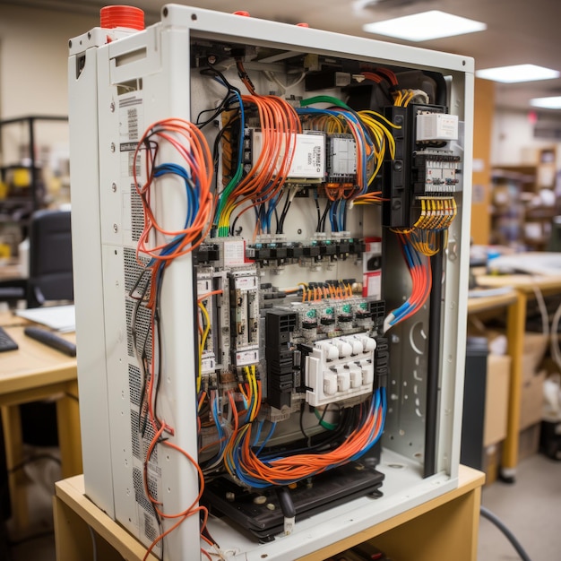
[request] How long is the cabinet side panel @ (x=90, y=278) physically (metres)?
[reply] It's 0.83 metres long.
[request] Hey, how wide's the orange wire bundle @ (x=194, y=171) (metres)?
[reply] About 0.12 metres, judging by the image.
[request] What is the depth value of the orange wire bundle @ (x=194, y=171) (metres)?
[reply] Around 1.44 metres.
[request] What distance separates the office chair @ (x=41, y=292) from the black wire @ (x=284, y=211) (metres)?
[reply] It comes to 1.70 metres.
